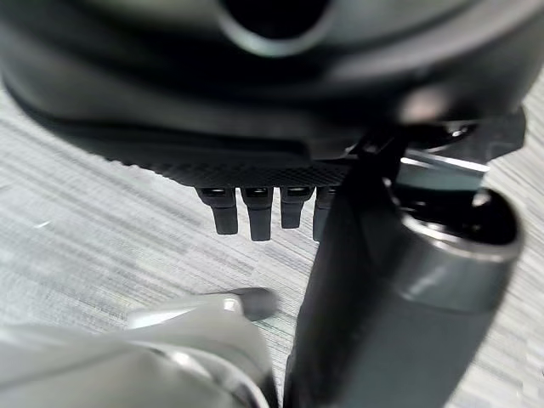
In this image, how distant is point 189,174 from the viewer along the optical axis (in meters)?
0.08

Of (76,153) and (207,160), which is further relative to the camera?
(76,153)

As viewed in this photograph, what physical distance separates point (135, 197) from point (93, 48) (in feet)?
1.84

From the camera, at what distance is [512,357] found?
772 mm

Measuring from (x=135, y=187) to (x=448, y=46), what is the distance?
0.60 metres

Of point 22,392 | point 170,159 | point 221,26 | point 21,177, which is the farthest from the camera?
point 21,177

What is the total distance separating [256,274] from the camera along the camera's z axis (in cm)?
57.6

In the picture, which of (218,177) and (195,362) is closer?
(218,177)

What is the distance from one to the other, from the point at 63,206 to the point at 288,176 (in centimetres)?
59.7

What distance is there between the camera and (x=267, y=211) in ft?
0.54

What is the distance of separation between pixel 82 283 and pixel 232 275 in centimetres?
28.2

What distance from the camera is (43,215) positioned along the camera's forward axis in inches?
19.46

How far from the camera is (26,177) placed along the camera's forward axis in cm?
49.1

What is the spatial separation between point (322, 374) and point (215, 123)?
0.07m

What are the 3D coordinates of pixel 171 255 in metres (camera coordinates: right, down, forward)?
(-0.232, 0.082, 0.539)

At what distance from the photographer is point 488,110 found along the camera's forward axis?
53mm

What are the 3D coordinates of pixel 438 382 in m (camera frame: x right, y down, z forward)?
(0.034, 0.037, 0.057)

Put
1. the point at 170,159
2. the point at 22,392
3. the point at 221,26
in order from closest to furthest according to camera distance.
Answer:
the point at 221,26 → the point at 170,159 → the point at 22,392

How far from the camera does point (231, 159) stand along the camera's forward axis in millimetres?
72

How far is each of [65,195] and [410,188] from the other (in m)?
0.64

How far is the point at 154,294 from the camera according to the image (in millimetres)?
525

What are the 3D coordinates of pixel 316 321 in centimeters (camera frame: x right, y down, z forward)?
(0.9, 2.9, 7.2)

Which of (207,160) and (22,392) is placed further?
(22,392)
